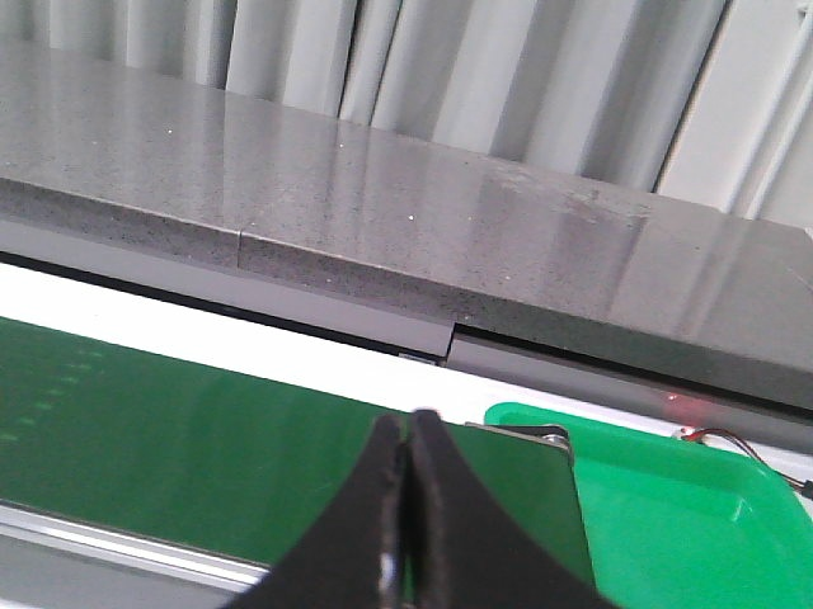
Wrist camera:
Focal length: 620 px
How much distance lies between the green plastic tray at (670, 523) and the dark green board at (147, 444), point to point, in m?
0.399 metres.
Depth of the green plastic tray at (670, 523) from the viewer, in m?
0.504 metres.
